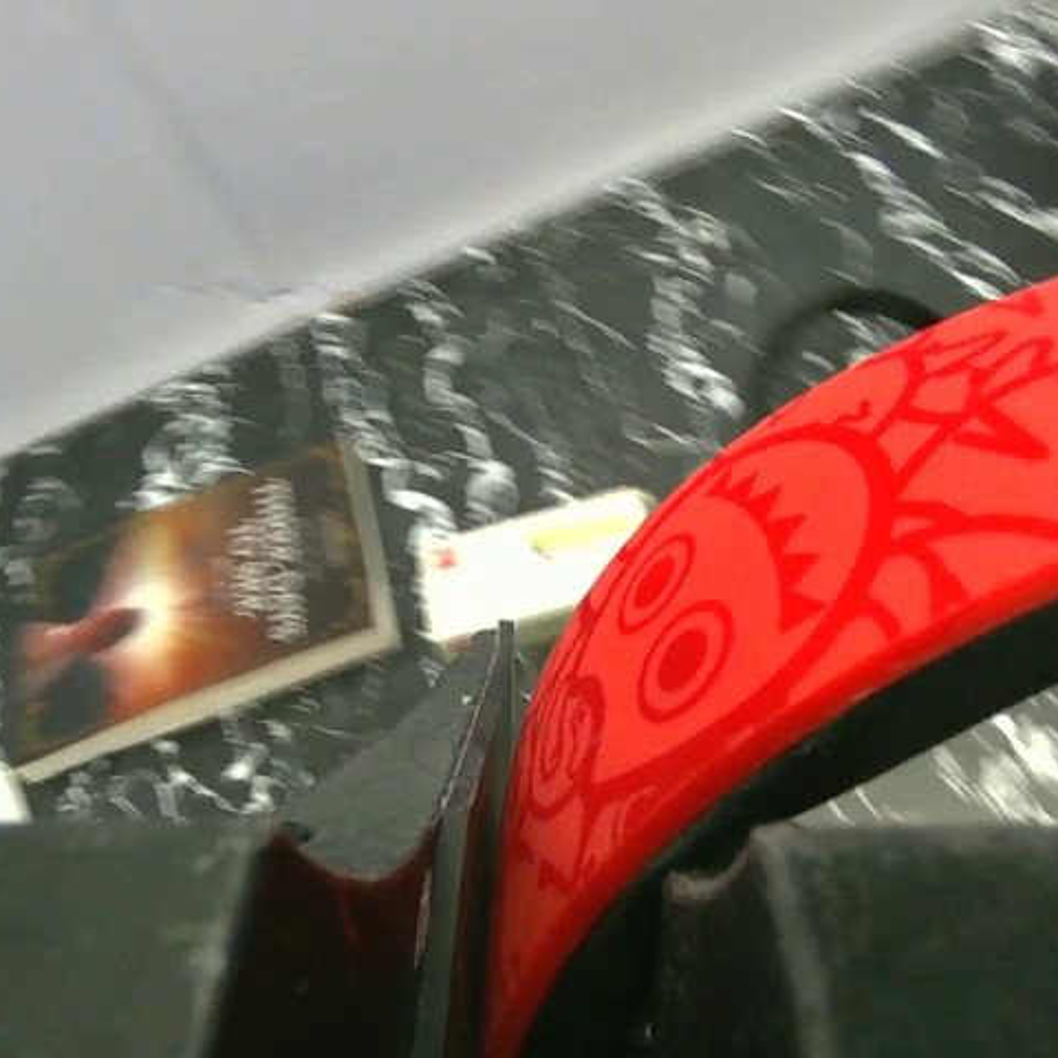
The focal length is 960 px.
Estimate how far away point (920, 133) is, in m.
0.582
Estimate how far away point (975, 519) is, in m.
0.063
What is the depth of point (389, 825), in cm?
7.8
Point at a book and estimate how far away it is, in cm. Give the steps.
Location: (212, 605)
Endpoints: (13, 673), (379, 539)
Size in the image = sqrt((379 - 13)^2 + (673 - 539)^2) = 390 px
Actual size: about 22.2 cm
Depth = focal length * actual size / size in the image = 960 * 22.2 / 390 = 54.6 cm
